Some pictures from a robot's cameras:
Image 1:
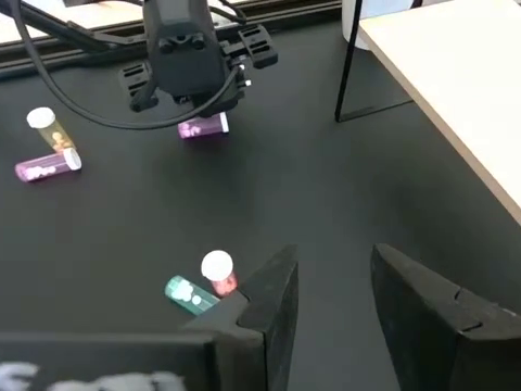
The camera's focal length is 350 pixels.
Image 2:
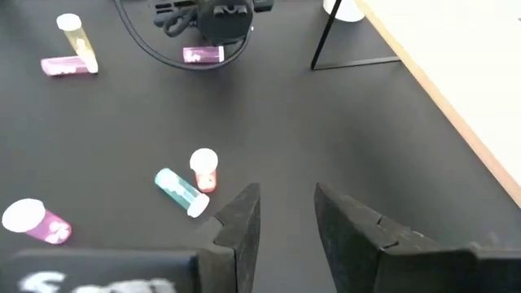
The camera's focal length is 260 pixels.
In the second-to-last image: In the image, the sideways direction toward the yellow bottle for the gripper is left.
